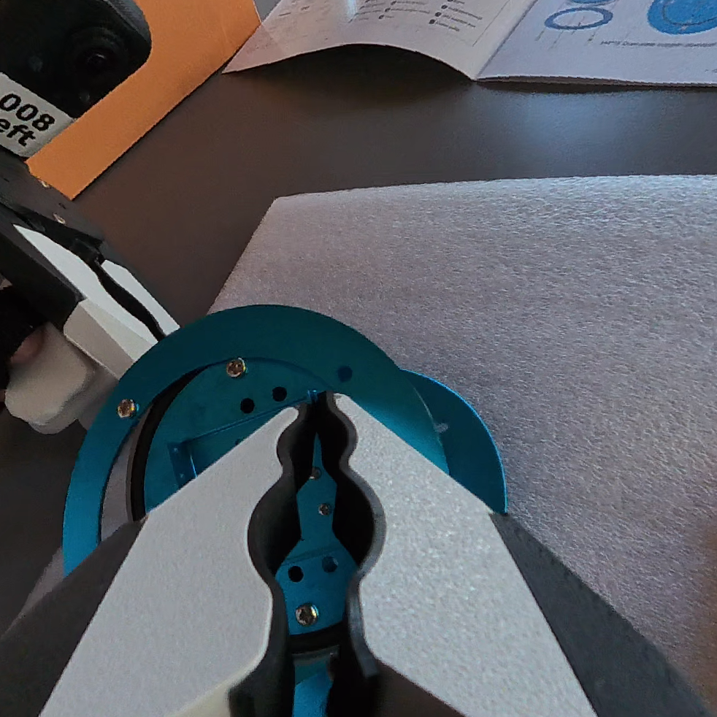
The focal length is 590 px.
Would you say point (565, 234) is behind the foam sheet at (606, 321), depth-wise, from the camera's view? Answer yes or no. Yes
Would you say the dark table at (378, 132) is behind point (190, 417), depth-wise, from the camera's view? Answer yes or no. Yes
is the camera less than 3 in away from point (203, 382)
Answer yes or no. No
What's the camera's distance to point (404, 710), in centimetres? 6.2 cm
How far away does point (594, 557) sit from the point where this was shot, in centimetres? 15.5 cm
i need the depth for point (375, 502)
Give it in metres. 0.096 m
